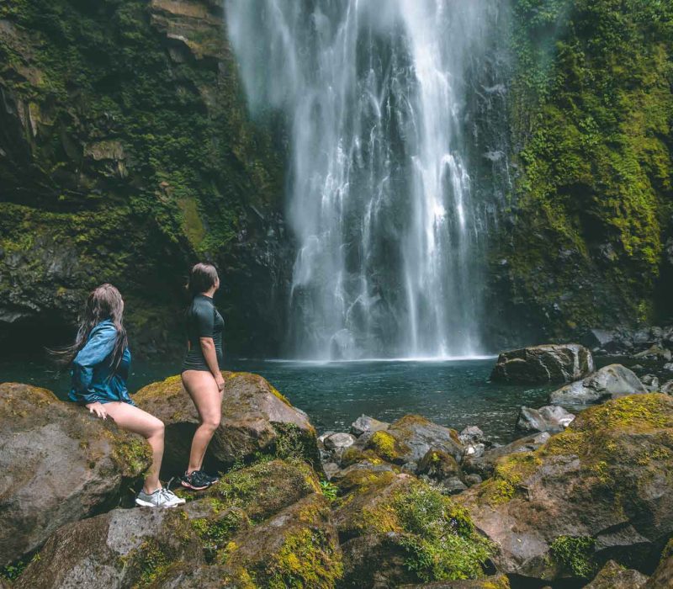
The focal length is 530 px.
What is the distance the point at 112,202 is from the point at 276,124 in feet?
28.1

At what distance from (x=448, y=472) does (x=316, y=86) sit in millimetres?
23428

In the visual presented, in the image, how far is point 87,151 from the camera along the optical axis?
22.3 meters

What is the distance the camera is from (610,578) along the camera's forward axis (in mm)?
3371

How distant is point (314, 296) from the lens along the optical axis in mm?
23922

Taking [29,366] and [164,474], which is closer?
[164,474]

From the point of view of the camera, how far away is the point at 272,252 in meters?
24.4

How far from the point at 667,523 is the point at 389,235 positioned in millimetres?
20172

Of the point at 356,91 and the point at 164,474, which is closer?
the point at 164,474

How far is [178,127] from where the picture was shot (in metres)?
24.8

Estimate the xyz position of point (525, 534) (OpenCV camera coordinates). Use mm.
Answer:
(1468, 1867, 4152)

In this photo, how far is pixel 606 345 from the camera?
20.5 metres

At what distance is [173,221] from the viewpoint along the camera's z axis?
2405 centimetres

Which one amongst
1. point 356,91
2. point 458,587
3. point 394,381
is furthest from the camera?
point 356,91

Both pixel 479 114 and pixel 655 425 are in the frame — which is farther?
pixel 479 114

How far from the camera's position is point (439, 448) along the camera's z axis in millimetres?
7816

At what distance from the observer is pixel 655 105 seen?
77.9 ft

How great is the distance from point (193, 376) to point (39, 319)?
20309 mm

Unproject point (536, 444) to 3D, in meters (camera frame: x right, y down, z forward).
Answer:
(2.81, 2.11, 7.52)

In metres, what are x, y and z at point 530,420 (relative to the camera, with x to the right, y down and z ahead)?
(3.54, 2.30, 9.77)

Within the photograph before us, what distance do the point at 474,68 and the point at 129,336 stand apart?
20.2 m

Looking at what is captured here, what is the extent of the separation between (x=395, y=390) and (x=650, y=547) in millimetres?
10564

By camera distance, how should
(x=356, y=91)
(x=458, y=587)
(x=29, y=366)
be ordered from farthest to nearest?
(x=356, y=91), (x=29, y=366), (x=458, y=587)
